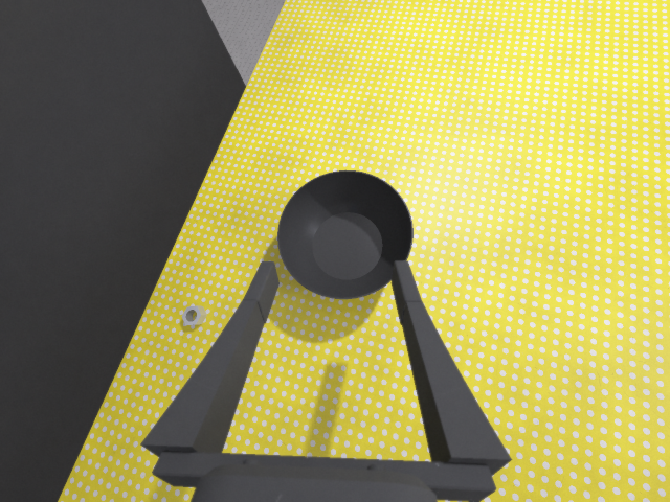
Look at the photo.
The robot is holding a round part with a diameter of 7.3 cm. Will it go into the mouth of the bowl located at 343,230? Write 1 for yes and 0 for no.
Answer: 1
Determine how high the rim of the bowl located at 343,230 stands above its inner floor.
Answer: 4.8 cm
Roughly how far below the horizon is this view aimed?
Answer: 74 deg
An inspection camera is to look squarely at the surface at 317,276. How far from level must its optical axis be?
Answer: 39 deg
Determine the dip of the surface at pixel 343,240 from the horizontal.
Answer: 0 deg
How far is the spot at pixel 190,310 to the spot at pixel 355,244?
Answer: 19.0 cm
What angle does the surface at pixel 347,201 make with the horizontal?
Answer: 51 deg
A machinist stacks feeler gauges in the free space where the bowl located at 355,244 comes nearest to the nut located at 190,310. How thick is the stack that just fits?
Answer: 11.5 cm
